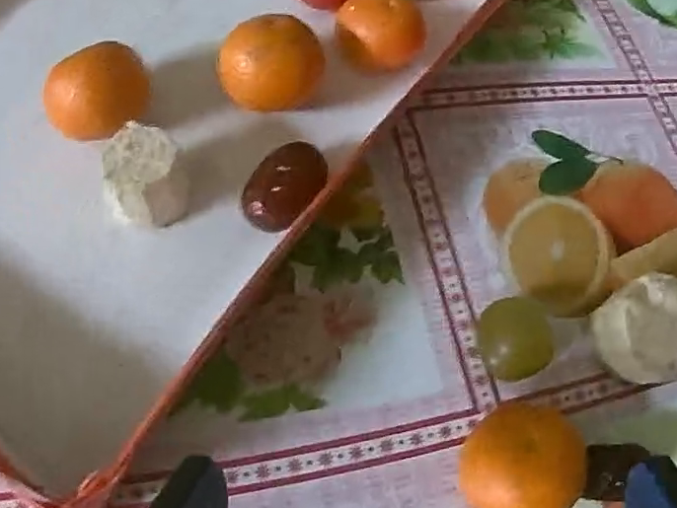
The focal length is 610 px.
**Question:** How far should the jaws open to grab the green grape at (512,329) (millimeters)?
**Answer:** 22 millimeters

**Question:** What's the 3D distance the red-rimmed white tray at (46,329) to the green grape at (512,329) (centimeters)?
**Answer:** 14.0 centimeters

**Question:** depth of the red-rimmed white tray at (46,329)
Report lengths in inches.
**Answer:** 6.1 inches

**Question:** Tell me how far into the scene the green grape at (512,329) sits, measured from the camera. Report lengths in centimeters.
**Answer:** 17.7 centimeters

